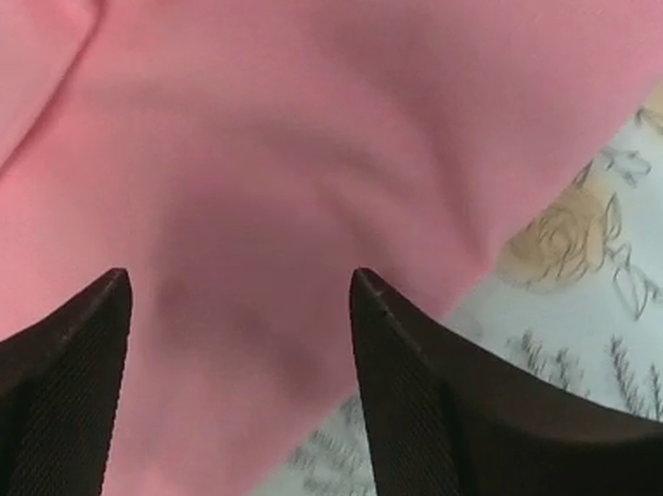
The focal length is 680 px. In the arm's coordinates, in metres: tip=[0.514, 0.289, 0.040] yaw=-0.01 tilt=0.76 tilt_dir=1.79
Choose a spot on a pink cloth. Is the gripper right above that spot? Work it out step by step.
Pink cloth: pixel (234, 37)
Going straight down, the gripper lands at: (255, 263)
Offset right in the image ≈ -0.005 m
Offset up in the image ≈ 0.054 m
Image right, in the arm's axes = (cos(yaw), sin(yaw)) = (cos(-0.01), sin(-0.01)) = (1.000, -0.010)
Image up, in the arm's axes = (-sin(yaw), cos(yaw)) = (0.010, 1.000)
Move = offset right × image right + offset up × image up = -0.005 × (1.000, -0.010) + 0.054 × (0.010, 1.000) = (-0.004, 0.054) m
Goal = tip + move = (0.514, 0.289) + (-0.004, 0.054) = (0.510, 0.343) m
Length of the move = √((-0.004)² + 0.054²) = 0.054 m
Lined up (within 0.02 m)? 0.054 ≥ 0.02, so no
